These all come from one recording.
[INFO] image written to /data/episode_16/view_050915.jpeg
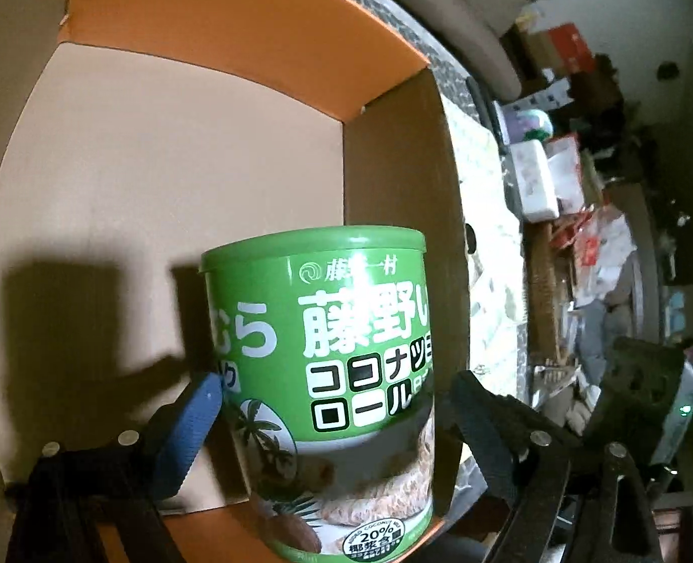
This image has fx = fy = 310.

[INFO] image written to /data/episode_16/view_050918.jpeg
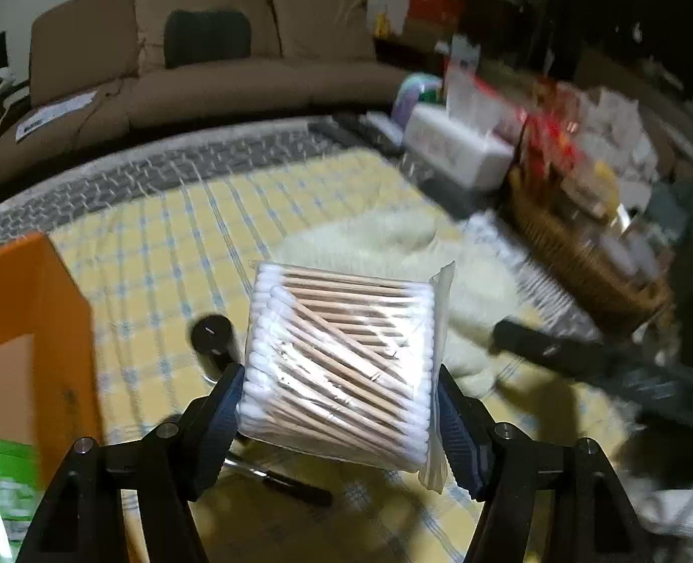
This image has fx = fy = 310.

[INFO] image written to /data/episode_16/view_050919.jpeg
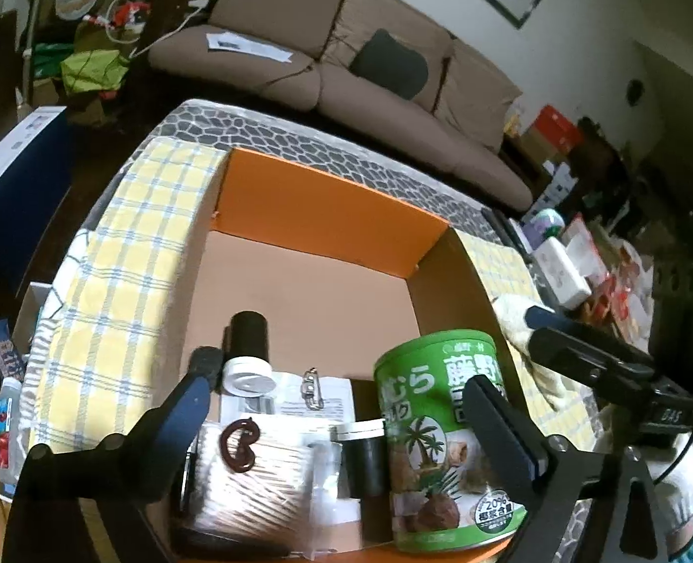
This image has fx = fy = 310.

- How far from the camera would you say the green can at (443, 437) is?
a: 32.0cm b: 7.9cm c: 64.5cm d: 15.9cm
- d
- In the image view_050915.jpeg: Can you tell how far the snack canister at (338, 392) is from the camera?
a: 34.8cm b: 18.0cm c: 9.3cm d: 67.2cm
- c
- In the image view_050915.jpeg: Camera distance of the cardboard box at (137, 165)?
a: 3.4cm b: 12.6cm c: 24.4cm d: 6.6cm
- b
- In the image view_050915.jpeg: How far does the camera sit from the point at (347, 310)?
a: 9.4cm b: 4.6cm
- a
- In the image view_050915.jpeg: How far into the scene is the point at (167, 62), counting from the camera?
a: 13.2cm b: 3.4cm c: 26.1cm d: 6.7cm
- a
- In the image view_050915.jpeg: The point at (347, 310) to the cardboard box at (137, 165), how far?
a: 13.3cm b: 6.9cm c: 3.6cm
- a
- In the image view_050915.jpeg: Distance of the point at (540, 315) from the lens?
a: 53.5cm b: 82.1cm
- a
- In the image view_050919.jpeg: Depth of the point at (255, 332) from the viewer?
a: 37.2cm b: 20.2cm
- b
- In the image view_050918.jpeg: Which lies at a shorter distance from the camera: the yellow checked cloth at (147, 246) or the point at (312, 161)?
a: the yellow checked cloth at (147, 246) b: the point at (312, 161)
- a
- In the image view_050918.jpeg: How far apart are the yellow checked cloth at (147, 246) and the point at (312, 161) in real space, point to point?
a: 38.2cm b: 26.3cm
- b
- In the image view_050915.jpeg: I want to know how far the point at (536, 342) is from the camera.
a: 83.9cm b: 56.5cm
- b
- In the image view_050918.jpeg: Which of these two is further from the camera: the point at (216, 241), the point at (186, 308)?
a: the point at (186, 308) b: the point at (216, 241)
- b
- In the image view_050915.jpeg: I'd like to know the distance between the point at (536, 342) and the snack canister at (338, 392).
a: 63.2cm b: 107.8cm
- a
